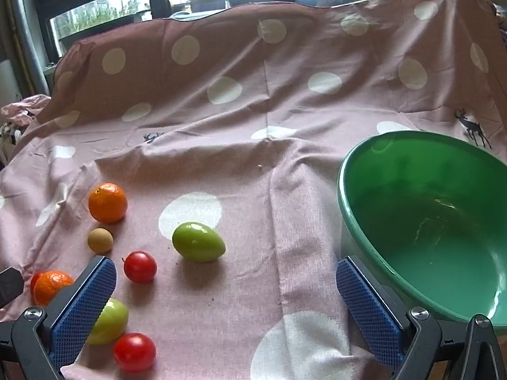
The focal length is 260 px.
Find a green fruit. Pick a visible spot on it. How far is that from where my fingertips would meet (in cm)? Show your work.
Where the fingertips would meet: pixel (230, 253), depth ~ 12.9 cm
Green fruit: pixel (197, 242), depth ~ 21.1 cm
Forward = object depth - fingertip depth = 21.1 - 12.9 = 8.2 cm
Right of the fingertips ~ -2.6 cm
Down from the fingertips ~ 1.3 cm
Distance = sqrt(forward**2 + right**2 + down**2) = sqrt(8.2**2 + (-2.6)**2 + 1.3**2) = 8.7 cm
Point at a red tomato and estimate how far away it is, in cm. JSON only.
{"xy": [135, 350], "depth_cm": 14.0}
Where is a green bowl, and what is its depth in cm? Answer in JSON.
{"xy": [443, 223], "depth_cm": 19.9}
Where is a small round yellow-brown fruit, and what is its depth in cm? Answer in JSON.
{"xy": [99, 238], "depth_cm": 23.7}
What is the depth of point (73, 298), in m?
0.075
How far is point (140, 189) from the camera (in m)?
0.316
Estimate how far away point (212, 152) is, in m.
0.320
